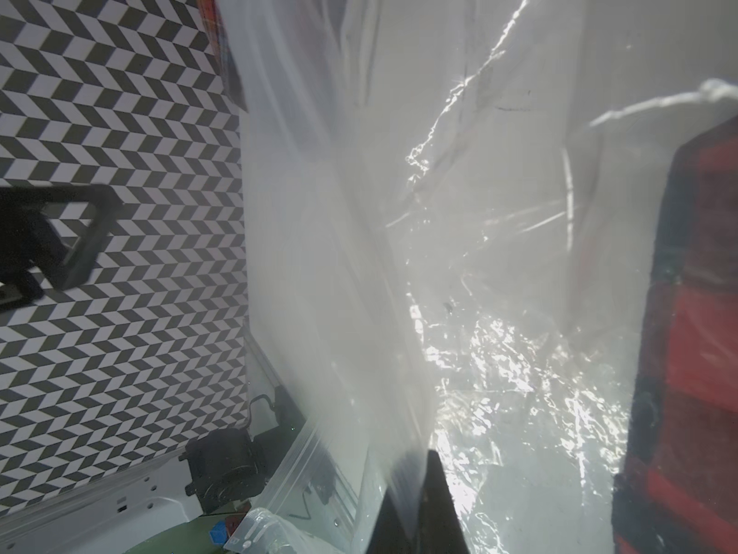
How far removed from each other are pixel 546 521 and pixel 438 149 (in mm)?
214

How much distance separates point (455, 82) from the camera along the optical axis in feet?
0.573

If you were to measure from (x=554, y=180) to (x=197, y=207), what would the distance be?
1.891 ft

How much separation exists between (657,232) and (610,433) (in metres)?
0.089

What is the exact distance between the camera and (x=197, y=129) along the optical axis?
0.523 meters

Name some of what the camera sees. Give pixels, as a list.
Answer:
- red-and-black checked shirt [737, 336]

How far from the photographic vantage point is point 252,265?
0.530 meters

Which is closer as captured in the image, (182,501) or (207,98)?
(182,501)

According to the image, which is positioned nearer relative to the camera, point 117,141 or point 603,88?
point 603,88

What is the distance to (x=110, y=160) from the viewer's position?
47.1cm

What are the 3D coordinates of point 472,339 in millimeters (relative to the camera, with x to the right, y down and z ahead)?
(65, 36, 191)

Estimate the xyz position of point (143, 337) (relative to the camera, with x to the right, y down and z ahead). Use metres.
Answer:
(-0.413, 0.105, 0.587)

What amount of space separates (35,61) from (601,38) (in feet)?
1.897

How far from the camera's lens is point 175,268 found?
0.578 metres

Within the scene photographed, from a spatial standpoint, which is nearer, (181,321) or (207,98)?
(207,98)

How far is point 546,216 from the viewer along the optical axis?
151 millimetres

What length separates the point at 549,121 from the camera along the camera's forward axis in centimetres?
14.5

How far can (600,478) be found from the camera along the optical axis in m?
0.145
